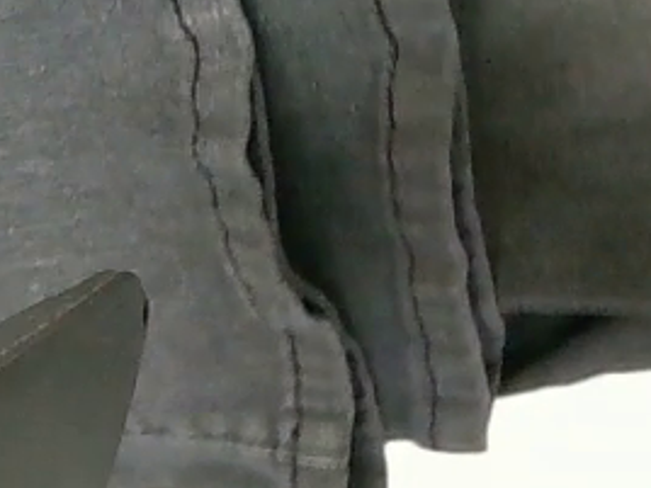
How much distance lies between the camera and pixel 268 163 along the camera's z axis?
0.675ft

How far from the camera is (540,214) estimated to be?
213 mm

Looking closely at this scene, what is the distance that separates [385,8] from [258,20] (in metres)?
0.026

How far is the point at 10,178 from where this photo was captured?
0.220 m

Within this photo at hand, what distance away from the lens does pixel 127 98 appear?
20.4 centimetres

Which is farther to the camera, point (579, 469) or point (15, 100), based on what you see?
point (579, 469)

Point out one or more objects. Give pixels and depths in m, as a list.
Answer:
- leg hems (319, 207): 0.213 m

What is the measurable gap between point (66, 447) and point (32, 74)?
0.103 metres

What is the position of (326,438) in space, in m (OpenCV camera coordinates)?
(0.001, 0.045, 0.224)

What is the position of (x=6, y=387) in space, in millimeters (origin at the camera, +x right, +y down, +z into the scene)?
(-35, 16, 112)

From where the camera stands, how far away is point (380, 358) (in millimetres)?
227

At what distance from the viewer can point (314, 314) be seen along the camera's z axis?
0.217 metres

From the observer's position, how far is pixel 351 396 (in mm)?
220

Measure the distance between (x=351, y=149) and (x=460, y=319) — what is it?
4.6 centimetres

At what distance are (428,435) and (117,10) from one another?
0.121 metres

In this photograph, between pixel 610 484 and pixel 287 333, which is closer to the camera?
pixel 287 333

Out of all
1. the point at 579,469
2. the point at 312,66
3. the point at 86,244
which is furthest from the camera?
the point at 579,469

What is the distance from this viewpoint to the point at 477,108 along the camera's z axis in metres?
0.206
